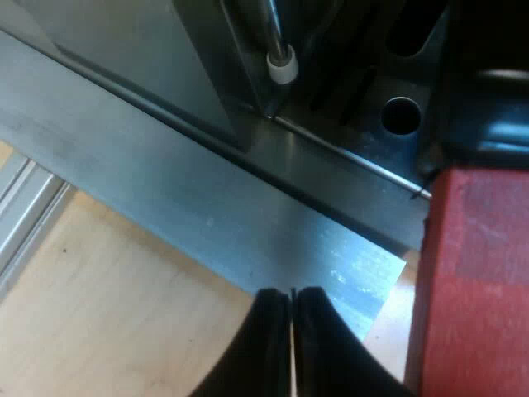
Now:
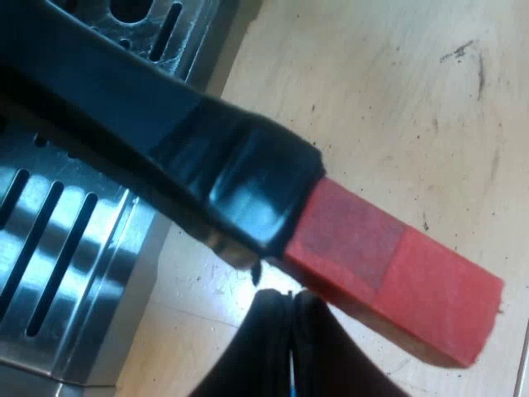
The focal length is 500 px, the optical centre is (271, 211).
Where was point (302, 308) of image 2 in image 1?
on the gripper
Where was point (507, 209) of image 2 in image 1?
out of view
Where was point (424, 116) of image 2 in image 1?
out of view
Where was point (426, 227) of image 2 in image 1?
out of view
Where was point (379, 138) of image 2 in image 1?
out of view
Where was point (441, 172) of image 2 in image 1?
out of view
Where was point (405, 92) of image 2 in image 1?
out of view
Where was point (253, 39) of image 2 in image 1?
out of view
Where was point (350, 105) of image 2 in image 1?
out of view
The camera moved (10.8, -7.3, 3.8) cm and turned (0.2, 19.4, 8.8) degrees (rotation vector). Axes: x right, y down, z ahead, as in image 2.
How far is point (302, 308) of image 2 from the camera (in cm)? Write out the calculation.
In image 1: it moves with the camera, so can't triangulate
Estimated depth ≈ 10.3 cm
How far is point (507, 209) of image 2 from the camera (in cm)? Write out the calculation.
In image 1: out of view, so can't triangulate
Estimated depth ≈ 33.2 cm
